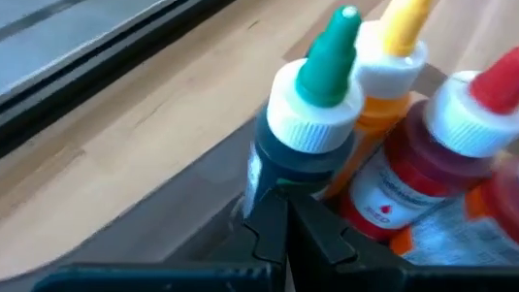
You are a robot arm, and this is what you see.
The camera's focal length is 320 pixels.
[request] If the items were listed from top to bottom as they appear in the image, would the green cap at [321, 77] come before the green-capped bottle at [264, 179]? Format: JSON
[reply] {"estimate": "yes"}
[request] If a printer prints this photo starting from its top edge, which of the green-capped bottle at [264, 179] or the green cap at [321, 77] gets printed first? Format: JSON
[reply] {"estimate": "the green cap"}
